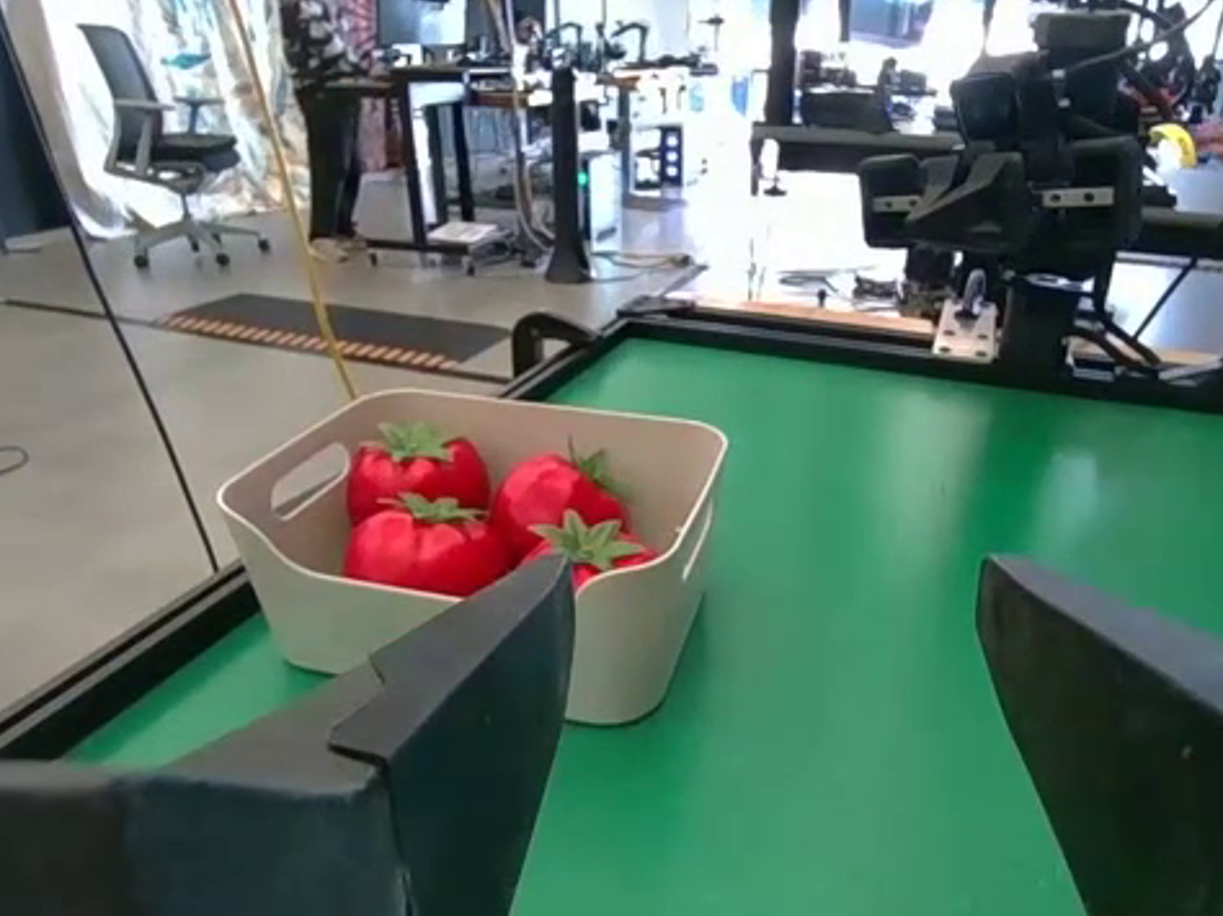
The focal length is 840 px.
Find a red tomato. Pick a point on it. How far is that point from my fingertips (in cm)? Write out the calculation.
Where the fingertips would meet: at (786, 606), depth ≈ 11.0 cm
Red tomato: at (424, 463), depth ≈ 40.0 cm
Ahead = object depth - fingertip depth = 40.0 - 11.0 = 29.0 cm
Right of the fingertips ≈ -14.6 cm
Down from the fingertips ≈ -1.8 cm
Distance = √(ahead² + right² + down²) = √(29.0² + (-14.6)² + (-1.8)²) = 32.5 cm
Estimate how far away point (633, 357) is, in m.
0.747
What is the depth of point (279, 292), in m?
3.941
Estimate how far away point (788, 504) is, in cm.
51.3
